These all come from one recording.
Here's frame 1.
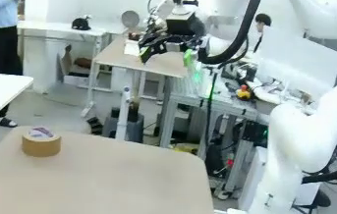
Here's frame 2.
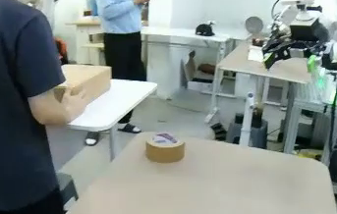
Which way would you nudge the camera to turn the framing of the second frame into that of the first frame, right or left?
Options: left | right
right
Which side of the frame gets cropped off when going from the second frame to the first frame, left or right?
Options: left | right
left
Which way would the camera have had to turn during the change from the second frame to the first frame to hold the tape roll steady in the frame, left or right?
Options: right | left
left
